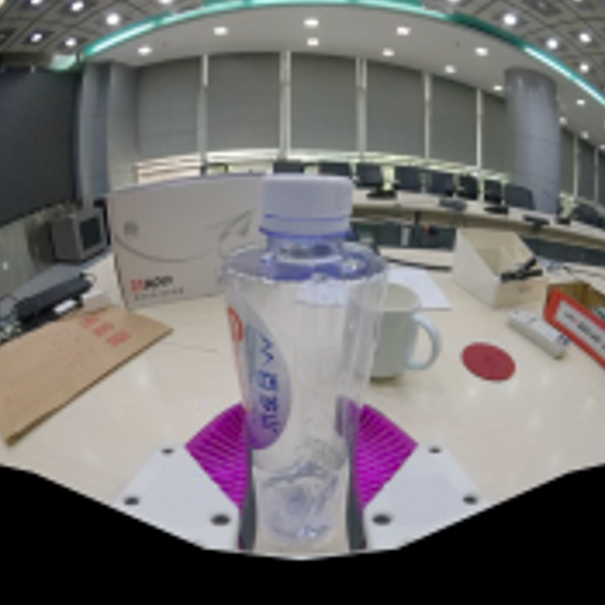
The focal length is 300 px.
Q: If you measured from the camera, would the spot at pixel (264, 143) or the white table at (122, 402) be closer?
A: The white table at (122, 402), by the look of it.
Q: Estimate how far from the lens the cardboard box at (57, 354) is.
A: The camera is 0.35 m from the cardboard box at (57, 354).
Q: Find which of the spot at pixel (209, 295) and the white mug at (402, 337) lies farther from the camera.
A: I'd go with the spot at pixel (209, 295).
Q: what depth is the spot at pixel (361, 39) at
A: About 3.19 m.
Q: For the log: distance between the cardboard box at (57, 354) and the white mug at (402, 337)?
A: Estimated: 0.50 m.
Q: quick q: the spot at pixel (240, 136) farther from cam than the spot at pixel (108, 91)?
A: yes
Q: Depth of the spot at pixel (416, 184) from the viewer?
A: It's 4.83 m away.
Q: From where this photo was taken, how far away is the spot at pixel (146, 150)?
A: Close to 4.31 m.
